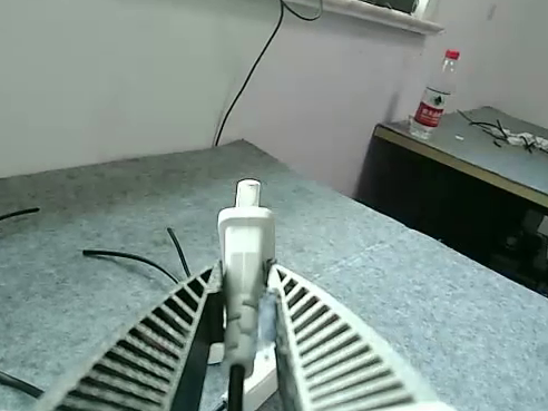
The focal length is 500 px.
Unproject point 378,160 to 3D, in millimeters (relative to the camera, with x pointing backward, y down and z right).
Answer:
(-1338, -118, 275)

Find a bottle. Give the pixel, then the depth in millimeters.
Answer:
(436, 98), 1228 millimeters

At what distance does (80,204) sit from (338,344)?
489 millimetres

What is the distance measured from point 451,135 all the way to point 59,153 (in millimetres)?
1105

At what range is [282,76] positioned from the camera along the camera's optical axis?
2.729 ft

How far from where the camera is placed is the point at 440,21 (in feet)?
4.144

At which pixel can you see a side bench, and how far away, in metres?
(526,164), 1.266 metres

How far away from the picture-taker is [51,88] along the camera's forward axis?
0.518 meters

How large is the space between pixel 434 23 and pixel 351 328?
1.263 m

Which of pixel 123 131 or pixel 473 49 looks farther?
pixel 473 49

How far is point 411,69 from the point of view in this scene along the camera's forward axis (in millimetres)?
1244

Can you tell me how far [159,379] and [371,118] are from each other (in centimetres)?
115.3

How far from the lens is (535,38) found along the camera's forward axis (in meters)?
1.854

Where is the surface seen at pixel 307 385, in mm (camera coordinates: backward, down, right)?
(-86, 31, 6)

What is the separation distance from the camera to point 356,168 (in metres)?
1.253

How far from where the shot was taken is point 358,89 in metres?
1.068

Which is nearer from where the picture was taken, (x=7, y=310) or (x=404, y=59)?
(x=7, y=310)

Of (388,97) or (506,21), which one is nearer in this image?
(388,97)

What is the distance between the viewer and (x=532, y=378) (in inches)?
17.76
